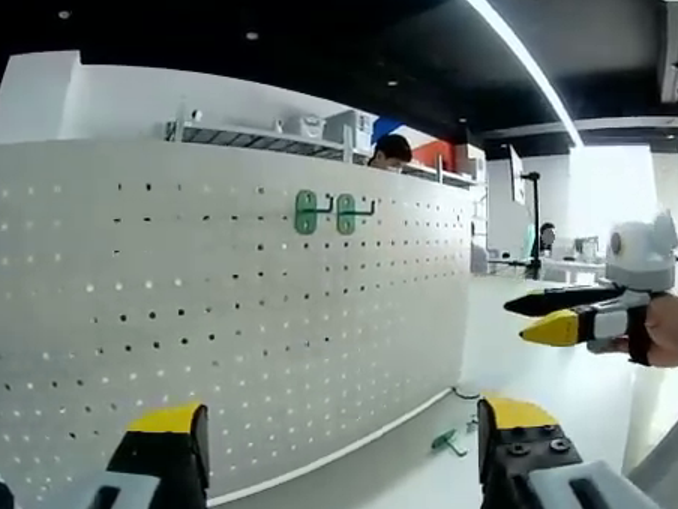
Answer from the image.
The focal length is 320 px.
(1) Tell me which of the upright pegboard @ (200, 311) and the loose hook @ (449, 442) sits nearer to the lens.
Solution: the upright pegboard
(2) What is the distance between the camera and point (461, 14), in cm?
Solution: 205 centimeters
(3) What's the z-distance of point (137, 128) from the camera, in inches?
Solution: 83 inches
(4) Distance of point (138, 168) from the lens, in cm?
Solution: 21 centimeters
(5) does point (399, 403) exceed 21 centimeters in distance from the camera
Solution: yes
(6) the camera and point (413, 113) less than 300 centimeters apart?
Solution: no
